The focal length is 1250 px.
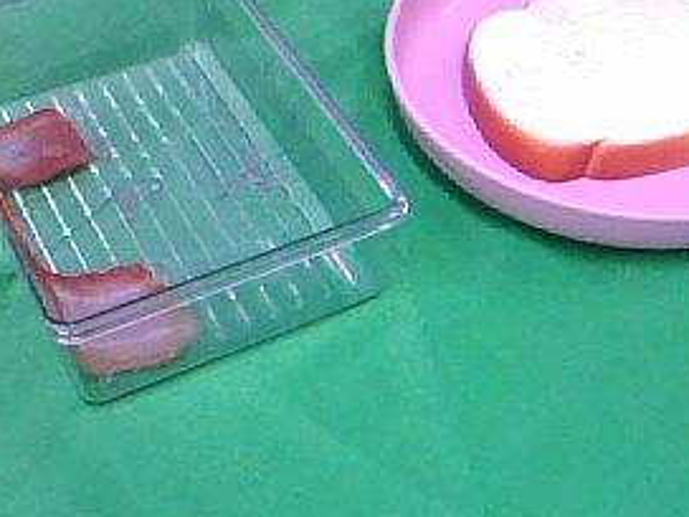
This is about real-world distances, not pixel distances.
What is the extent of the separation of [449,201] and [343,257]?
7.9cm

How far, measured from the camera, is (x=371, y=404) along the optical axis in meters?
0.442

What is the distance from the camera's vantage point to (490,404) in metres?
0.442

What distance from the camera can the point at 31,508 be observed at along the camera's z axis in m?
0.413

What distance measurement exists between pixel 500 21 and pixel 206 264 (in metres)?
0.178

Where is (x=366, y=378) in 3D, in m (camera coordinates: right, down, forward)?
(0.008, 0.044, 0.449)

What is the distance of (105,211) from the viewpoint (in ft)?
1.658

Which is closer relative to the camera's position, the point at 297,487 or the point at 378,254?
the point at 297,487

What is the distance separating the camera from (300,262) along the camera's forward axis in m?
0.432

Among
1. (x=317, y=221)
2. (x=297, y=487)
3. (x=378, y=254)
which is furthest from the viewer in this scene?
(x=317, y=221)

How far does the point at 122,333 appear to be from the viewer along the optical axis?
0.426 m

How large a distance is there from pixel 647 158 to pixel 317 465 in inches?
7.53

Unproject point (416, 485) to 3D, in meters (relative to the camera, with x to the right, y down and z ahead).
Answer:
(0.024, 0.077, 0.418)

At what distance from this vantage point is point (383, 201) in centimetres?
45.2

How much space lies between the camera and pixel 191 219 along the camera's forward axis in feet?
1.646

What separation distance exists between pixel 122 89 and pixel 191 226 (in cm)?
9.3

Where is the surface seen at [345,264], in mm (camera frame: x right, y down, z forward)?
(0, 2, 454)

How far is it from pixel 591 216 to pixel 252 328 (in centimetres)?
13.5

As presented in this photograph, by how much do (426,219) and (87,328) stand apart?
0.521 ft

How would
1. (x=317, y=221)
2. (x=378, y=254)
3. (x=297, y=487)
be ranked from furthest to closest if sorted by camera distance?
1. (x=317, y=221)
2. (x=378, y=254)
3. (x=297, y=487)

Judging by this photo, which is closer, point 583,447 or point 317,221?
point 583,447

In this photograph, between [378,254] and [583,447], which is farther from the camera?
[378,254]

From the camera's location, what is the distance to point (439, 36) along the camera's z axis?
0.564 metres
